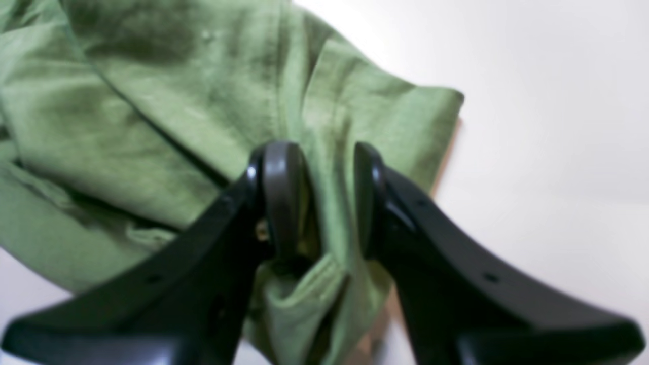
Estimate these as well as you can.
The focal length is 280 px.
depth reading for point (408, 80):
14.8 cm
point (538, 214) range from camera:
14.0 cm
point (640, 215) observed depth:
13.7 cm
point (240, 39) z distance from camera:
13.4 cm
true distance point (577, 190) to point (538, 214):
2.3 cm
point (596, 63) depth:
14.5 cm
